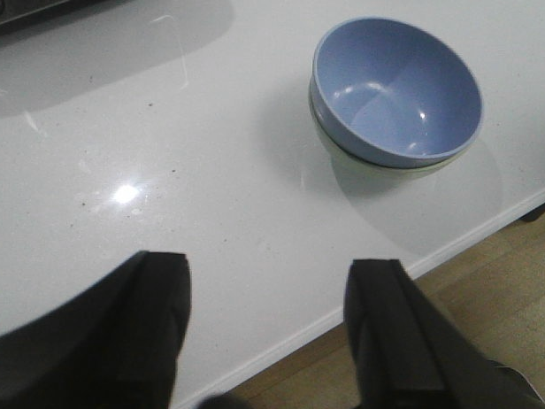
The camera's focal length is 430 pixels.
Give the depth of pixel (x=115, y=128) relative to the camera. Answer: Estimated at 39.5 centimeters.
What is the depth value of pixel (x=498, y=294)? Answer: The camera is 107.2 centimeters from pixel (x=498, y=294).
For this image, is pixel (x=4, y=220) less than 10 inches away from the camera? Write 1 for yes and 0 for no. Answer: 0
